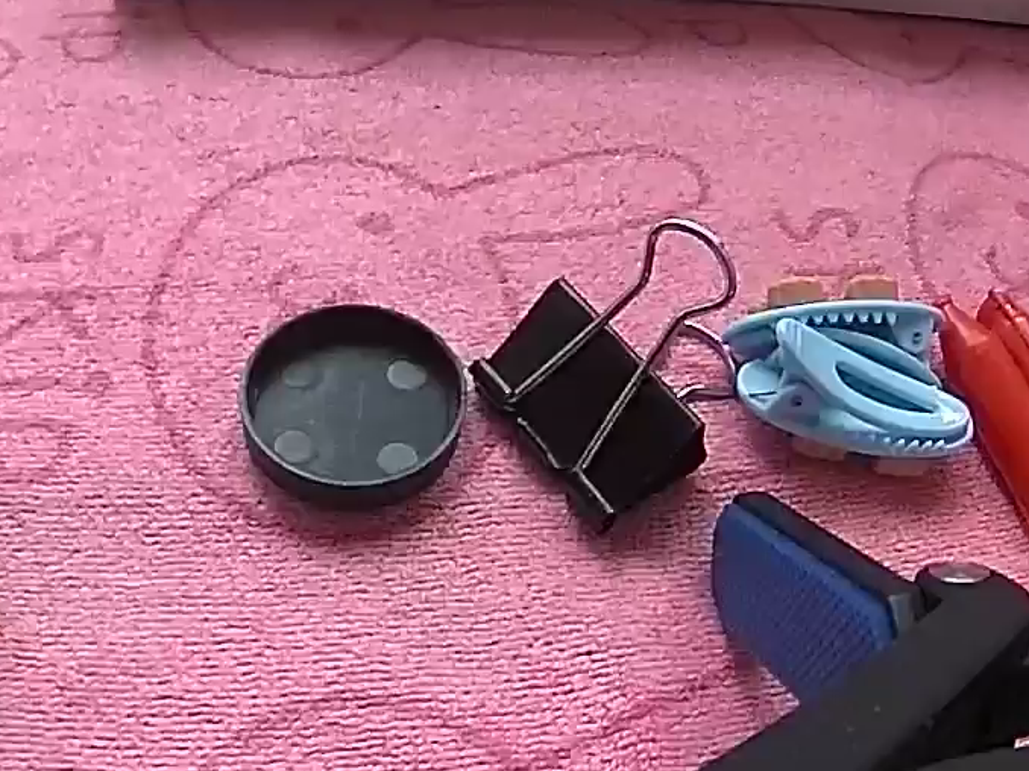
<question>To get to the large black metal binder clip at pixel (595, 395), must the round black plastic lid at pixel (352, 402) move right or left in the picture?</question>
<answer>right</answer>
<question>Is the round black plastic lid at pixel (352, 402) too wide to fit in the gripper, which opens to 14 mm? Return a boolean.</question>
<answer>true</answer>
